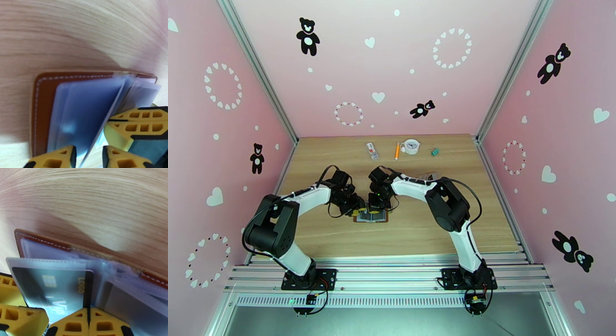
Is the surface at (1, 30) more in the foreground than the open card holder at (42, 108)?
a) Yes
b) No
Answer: a)
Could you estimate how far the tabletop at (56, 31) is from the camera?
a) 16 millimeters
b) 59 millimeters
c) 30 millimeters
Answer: b)
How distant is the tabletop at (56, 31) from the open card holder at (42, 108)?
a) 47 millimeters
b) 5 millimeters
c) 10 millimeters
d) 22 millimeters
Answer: a)
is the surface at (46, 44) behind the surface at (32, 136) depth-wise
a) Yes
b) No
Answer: b)
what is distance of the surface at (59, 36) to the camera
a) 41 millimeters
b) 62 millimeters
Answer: b)
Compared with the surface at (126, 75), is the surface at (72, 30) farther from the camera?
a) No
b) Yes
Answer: a)
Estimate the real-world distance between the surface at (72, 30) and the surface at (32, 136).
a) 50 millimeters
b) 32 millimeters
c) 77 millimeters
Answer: c)
